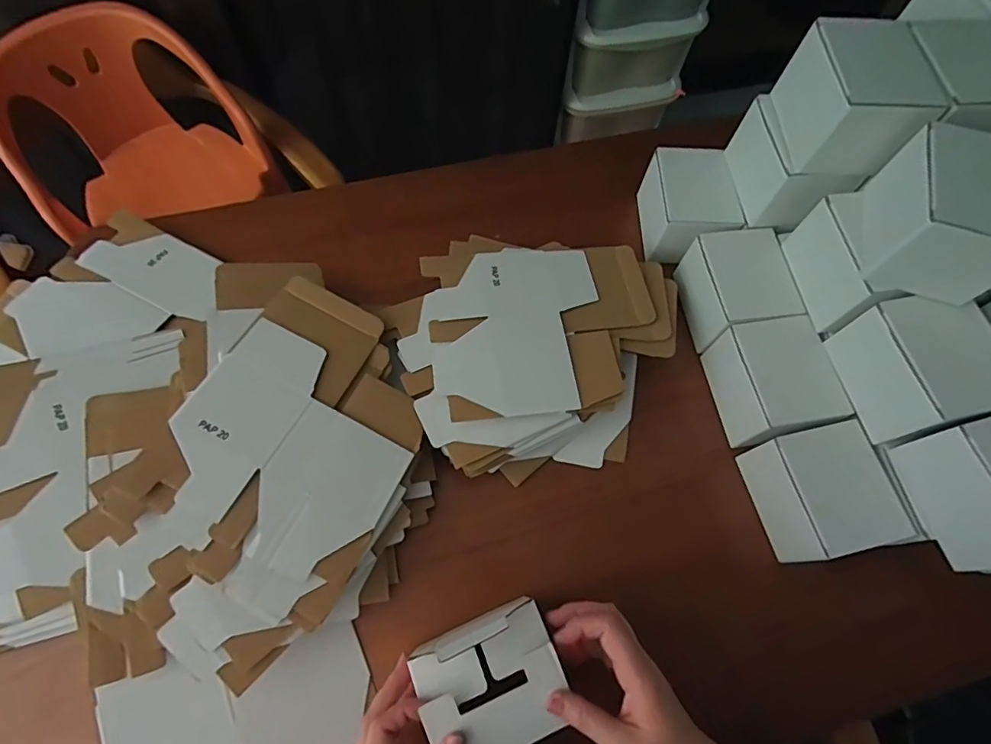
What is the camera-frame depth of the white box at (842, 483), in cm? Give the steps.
Edge pixels: (800, 431), (852, 554)
Actual span across the view ≈ 13.4 cm
Span in the image = √((852 − 800)² + (554 − 431)²) = 134 px
Focal length ≈ 510 px
Depth = focal length × actual span / span in the image = 510 × 13.4 / 134 = 51.0 cm
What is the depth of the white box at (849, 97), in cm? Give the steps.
Edge pixels: (770, 97), (948, 97)
Actual span across the view ≈ 17.4 cm
Span in the image = 948 − 770 = 178 px
Depth = focal length × actual span / span in the image = 510 × 17.4 / 178 = 49.9 cm
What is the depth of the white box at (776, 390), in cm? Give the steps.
Edge pixels: (712, 398), (829, 358)
Actual span across the view ≈ 13.4 cm
Span in the image = √((829 − 712)² + (398 − 358)²) = 124 px
Depth = focal length × actual span / span in the image = 510 × 13.4 / 124 = 55.1 cm
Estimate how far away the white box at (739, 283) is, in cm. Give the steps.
Edge pixels: (681, 301), (785, 261)
Actual span across the view ≈ 13.0 cm
Span in the image = √((785 − 681)² + (301 − 261)²) = 111 px
Depth = focal length × actual span / span in the image = 510 × 13.0 / 111 = 59.7 cm
